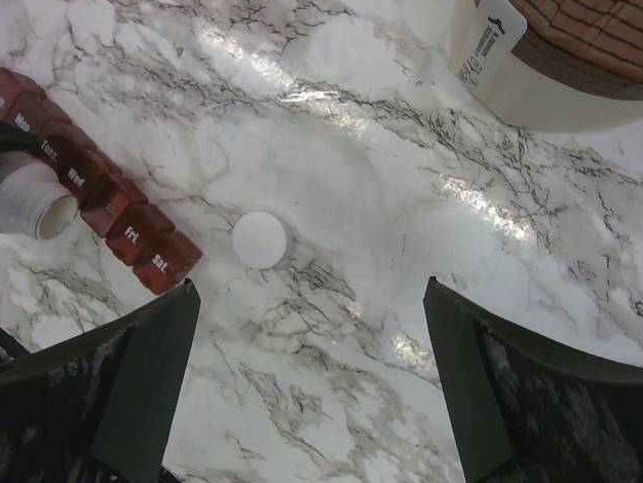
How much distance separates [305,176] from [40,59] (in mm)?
225

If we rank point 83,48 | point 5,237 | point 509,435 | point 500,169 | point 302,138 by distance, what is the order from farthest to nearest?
point 5,237 → point 83,48 → point 302,138 → point 500,169 → point 509,435

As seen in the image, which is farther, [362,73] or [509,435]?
[362,73]

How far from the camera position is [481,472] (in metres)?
0.10

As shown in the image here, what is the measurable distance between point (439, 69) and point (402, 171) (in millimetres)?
64

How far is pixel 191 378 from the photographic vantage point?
0.998 ft

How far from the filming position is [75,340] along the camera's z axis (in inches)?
3.75

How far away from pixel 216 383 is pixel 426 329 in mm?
159

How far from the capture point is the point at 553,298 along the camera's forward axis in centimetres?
24.1

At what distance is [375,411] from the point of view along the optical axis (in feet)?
0.90

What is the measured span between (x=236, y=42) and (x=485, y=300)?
233 millimetres

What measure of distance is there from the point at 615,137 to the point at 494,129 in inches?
2.59

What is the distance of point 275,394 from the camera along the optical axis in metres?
0.29

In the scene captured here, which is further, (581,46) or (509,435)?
(581,46)

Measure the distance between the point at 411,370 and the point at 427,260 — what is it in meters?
0.07

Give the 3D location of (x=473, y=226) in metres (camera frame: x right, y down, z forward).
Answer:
(0.093, -0.009, 0.247)

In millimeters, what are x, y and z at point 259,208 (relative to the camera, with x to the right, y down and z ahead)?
(-42, -23, 277)

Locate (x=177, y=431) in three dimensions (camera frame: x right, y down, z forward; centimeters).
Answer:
(-11.2, 14.7, 31.2)

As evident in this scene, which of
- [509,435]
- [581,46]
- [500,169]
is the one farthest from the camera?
[500,169]

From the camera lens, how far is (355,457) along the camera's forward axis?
28.1cm

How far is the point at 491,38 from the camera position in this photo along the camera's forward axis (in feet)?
0.51

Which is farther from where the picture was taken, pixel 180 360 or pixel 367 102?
pixel 367 102

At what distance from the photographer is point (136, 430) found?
102mm
